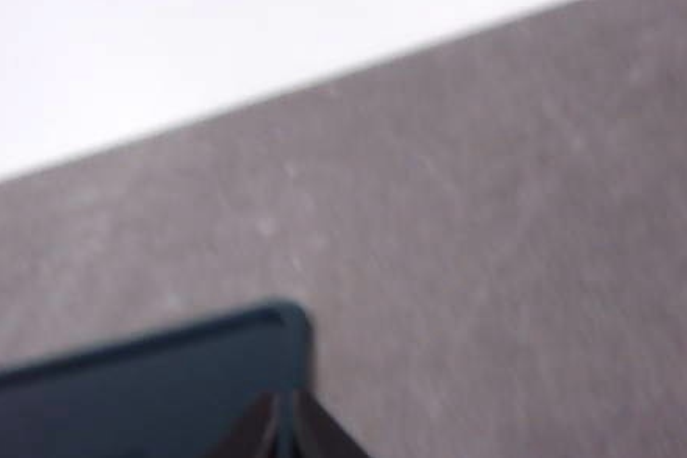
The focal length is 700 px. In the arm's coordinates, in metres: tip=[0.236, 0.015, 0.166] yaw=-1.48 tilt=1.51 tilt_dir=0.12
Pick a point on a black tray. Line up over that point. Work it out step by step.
Black tray: at (80, 438)
Going straight down, the gripper lands: below the picture
Offset right in the picture ~ -0.156 m
Offset up in the picture ~ 0.186 m
Picture right, in the arm's axes = (cos(yaw), sin(yaw)) = (cos(-1.48), sin(-1.48)) = (0.091, -0.996)
Picture up, in the arm's axes = (-sin(yaw), cos(yaw)) = (0.996, 0.091)
Move = offset right * picture right + offset up * picture up = -0.156 * (0.091, -0.996) + 0.186 * (0.996, 0.091) = (0.171, 0.172) m
Goal = tip + move = (0.236, 0.015) + (0.171, 0.172) = (0.407, 0.187) m
Length of the move = sqrt(0.171**2 + 0.172**2) = 0.243 m
Lined up before the move (within 0.02 m)? 0.243 >= 0.02, so no
